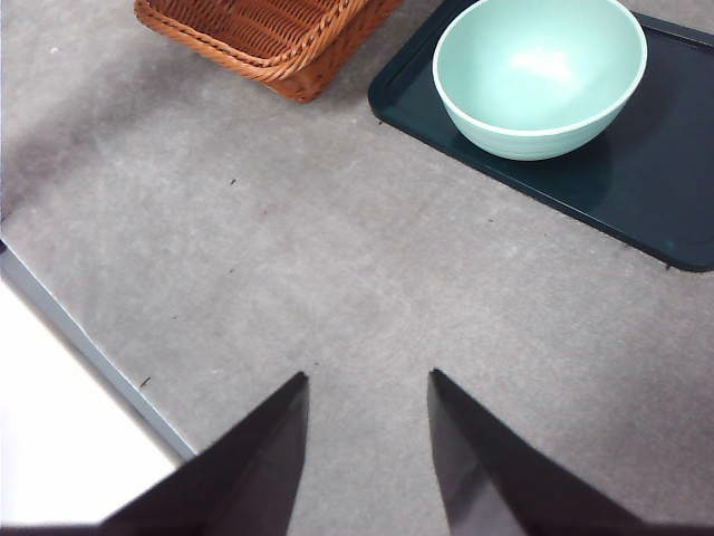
Relative to my fingertips, how far to the side is the wicker basket located at (267, 32) in mm? Count right as positive. -> -87
Is the mint green bowl located at (540, 74) inside 200mm of the manipulator's finger tips? Answer yes or no. -> no
Say whether the dark tray located at (657, 189) is less than 100mm from the pincer tips. Answer yes or no. -> no
wrist cam says up or down from the tool axis for the wicker basket located at (267, 32)? -> up
How far does the arm still need to advance before the fingertips are even with the wicker basket located at (267, 32) in mm? -> 383
